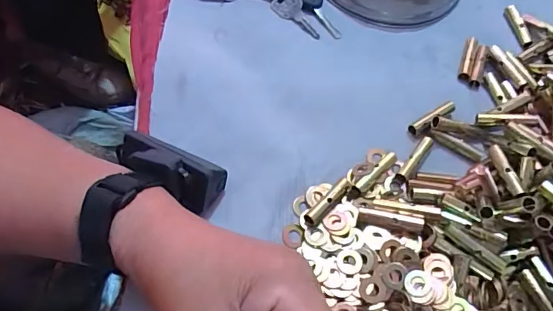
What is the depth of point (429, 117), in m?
0.361
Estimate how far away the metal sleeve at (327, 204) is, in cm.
32.2
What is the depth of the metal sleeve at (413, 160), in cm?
34.7
